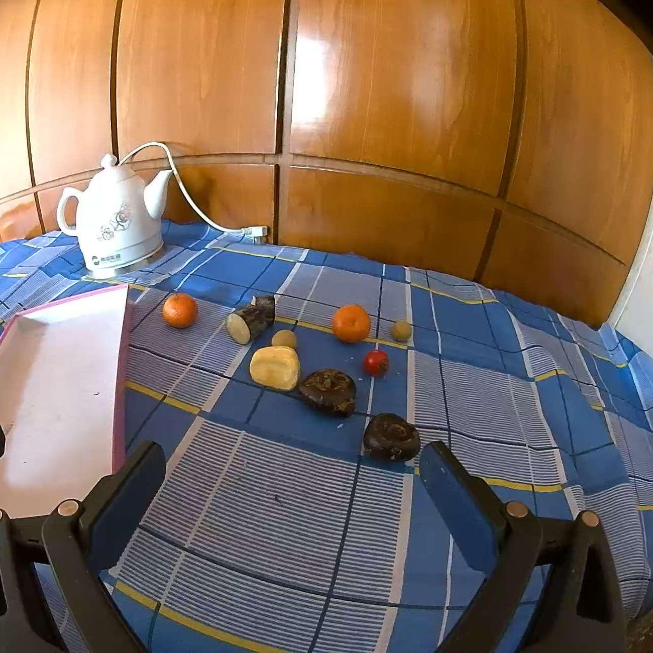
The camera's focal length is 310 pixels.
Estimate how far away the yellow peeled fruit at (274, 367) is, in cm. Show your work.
Real size: about 3.8 cm
Opposite edges: (274, 346), (274, 389)
Size in the image = 389 - 346 = 43 px
Depth = focal length * real size / size in the image = 310 * 3.8 / 43 = 27.4 cm
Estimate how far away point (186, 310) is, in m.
0.320
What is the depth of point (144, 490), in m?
0.085
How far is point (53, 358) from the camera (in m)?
0.277
